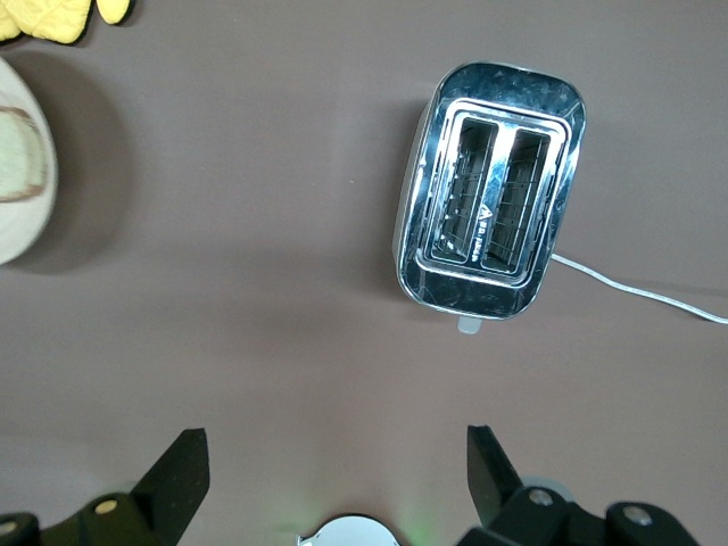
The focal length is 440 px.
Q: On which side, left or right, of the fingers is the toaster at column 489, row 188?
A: right
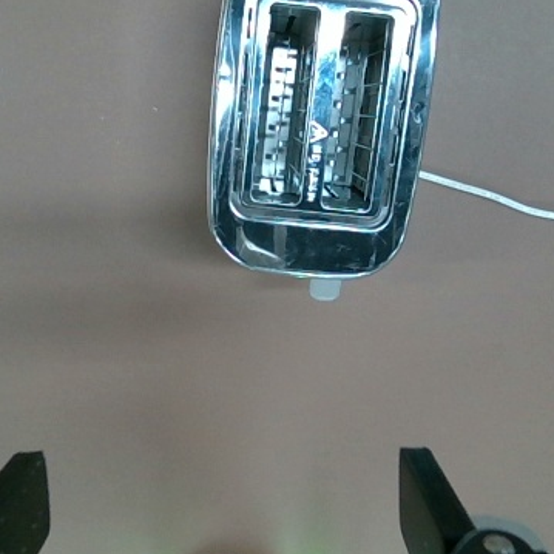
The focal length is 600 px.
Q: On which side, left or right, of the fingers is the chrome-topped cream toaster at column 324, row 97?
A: right
